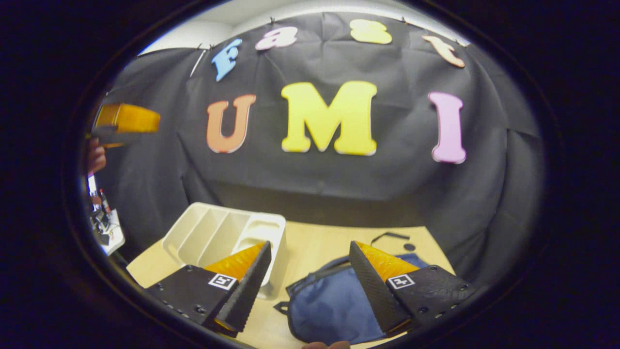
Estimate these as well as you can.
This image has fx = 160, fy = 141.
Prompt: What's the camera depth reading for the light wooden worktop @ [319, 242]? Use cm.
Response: 59

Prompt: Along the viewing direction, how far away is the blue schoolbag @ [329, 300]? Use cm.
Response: 30

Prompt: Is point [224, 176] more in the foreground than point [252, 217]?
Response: nope

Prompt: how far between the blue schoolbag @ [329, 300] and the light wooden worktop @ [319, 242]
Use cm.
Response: 30

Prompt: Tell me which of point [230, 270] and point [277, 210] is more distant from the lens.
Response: point [277, 210]

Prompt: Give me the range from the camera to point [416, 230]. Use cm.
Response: 61

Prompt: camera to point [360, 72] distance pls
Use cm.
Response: 42

